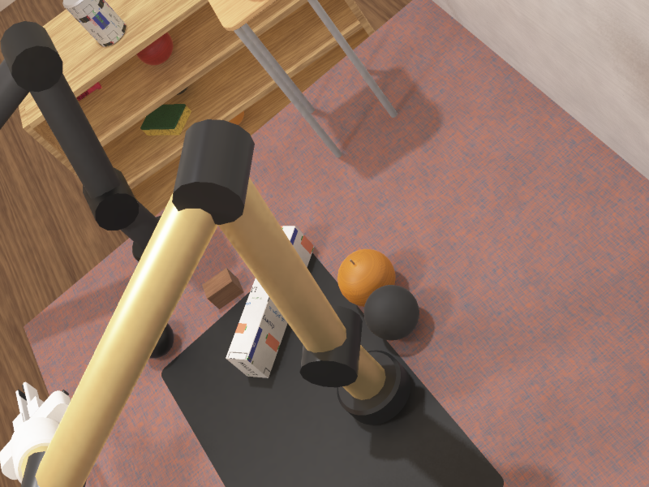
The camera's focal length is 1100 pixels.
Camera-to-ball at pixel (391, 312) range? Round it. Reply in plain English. Somewhere near 4 feet.
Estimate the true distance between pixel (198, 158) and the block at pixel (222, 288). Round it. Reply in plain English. About 2 feet, straight-line.
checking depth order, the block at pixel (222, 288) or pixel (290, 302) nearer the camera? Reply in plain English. Pixel (290, 302) is in front.
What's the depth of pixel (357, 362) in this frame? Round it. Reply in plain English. I'd say 4 feet.
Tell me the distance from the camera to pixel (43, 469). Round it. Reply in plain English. Somewhere near 4 feet.
